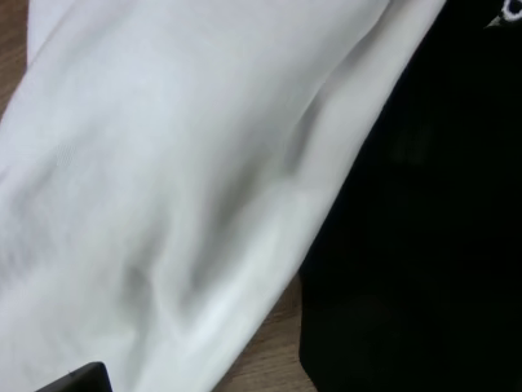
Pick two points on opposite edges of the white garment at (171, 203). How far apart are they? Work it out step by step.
Physical size ≈ 14.6 cm
Edges: (7, 113), (294, 271)
Size in the image = √((294 - 7)² + (271 - 113)²) = 328 px
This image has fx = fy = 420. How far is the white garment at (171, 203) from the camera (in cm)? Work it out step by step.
Depth = focal length · physical size / size in the image = 420 · 14.6 / 328 = 18.7 cm
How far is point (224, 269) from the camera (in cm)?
18.4
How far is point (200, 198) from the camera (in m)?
0.173
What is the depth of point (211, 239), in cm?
18.0
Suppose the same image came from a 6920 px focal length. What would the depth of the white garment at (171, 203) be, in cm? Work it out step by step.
Depth = focal length · physical size / size in the image = 6920 · 14.6 / 328 = 308.0 cm
